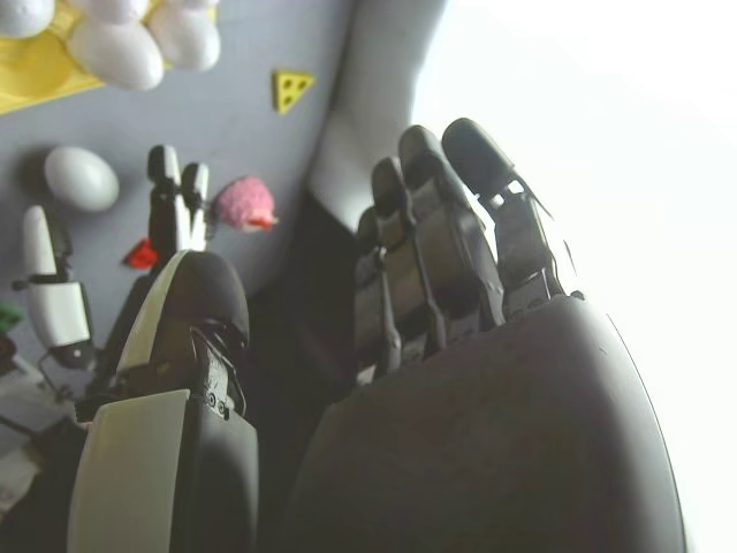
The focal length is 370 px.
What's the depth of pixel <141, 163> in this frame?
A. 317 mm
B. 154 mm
A. 317 mm
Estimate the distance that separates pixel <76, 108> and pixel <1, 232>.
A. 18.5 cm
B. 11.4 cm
B. 11.4 cm
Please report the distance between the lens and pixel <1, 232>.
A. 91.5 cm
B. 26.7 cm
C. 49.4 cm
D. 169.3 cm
B. 26.7 cm
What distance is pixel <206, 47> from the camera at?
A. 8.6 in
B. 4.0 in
A. 8.6 in
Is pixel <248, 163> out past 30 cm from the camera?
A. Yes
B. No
A. Yes
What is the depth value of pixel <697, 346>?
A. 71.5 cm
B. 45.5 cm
B. 45.5 cm
